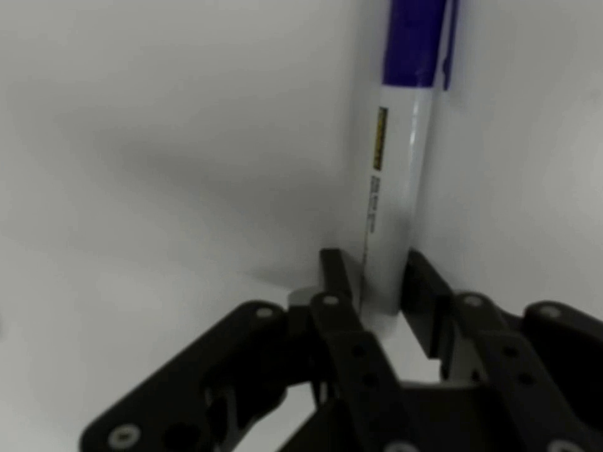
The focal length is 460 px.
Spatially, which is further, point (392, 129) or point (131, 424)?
point (392, 129)

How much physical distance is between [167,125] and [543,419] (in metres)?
0.130

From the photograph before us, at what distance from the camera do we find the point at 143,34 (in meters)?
0.141

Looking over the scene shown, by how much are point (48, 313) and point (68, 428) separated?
0.059m

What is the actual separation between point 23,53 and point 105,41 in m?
0.026

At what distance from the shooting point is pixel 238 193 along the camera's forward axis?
161 mm

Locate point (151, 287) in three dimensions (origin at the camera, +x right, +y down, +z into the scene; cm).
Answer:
(-5.7, 2.4, 17.5)

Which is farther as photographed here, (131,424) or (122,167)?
(122,167)

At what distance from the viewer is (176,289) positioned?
175 mm

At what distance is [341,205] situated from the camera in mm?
163

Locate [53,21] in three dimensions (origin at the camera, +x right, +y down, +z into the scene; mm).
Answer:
(-76, -62, 139)

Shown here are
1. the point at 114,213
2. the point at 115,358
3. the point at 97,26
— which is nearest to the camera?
the point at 97,26

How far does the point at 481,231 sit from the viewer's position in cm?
16.8

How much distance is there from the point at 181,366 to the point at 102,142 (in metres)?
0.090

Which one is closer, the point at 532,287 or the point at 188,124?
the point at 188,124

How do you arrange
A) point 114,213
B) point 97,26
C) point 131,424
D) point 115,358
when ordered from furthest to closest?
point 115,358, point 114,213, point 97,26, point 131,424

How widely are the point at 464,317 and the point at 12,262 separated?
15.8 centimetres

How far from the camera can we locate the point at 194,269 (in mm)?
172

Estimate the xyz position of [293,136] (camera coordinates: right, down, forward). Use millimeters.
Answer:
(-3, -30, 154)

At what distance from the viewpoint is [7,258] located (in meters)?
0.169

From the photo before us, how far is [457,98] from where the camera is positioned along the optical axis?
0.493 feet

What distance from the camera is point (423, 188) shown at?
161 mm

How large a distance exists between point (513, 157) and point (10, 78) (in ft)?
0.547
